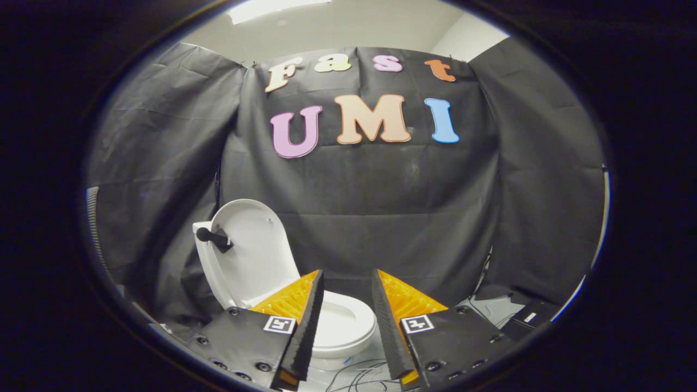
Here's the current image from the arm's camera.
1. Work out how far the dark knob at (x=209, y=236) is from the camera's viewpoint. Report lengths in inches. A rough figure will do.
It's about 15in away.
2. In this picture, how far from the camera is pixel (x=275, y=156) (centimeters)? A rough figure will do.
Estimated at 84cm.
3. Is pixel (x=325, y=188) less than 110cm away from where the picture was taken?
yes
